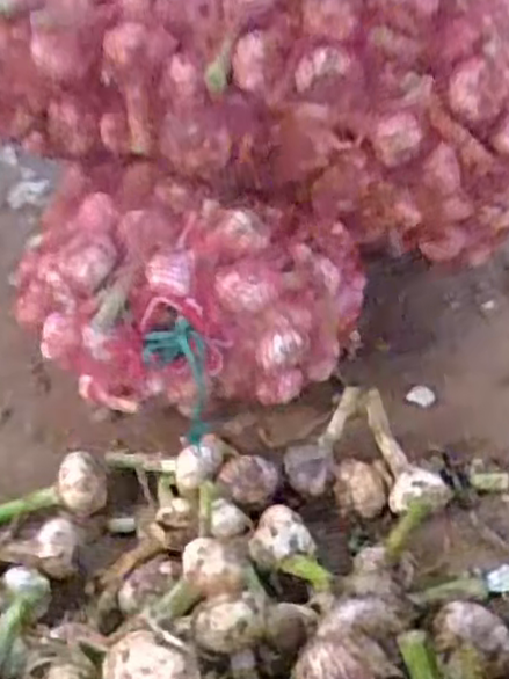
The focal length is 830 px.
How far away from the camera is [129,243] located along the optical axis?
798 mm

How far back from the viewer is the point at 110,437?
0.907 m

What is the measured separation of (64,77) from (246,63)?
20.8 cm

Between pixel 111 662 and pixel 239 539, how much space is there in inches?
11.24

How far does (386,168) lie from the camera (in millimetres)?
821

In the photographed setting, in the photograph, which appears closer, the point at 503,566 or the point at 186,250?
the point at 503,566

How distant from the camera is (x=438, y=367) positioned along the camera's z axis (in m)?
0.931

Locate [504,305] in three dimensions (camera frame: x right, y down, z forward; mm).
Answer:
(300, -40, 1022)

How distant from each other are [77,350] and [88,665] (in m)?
0.397

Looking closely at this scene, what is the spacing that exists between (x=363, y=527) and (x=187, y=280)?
0.929ft

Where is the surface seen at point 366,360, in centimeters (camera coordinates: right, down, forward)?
(12.5, 2.4, 93.5)

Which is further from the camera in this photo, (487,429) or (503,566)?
(487,429)

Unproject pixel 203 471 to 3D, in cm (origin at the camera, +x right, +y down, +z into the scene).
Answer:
(-4.7, 12.2, 76.5)

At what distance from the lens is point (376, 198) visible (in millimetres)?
847

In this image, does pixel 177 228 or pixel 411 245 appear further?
pixel 411 245

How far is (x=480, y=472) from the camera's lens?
805 millimetres

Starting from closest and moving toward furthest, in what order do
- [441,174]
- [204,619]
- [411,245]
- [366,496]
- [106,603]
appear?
[204,619] → [106,603] → [366,496] → [441,174] → [411,245]

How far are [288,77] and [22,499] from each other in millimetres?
488

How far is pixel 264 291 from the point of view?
31.19 inches

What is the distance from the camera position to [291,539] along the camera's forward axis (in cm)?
67.4

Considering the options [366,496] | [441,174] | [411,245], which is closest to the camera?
[366,496]

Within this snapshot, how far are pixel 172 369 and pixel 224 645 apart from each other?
327 mm

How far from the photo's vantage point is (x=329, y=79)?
2.588 feet
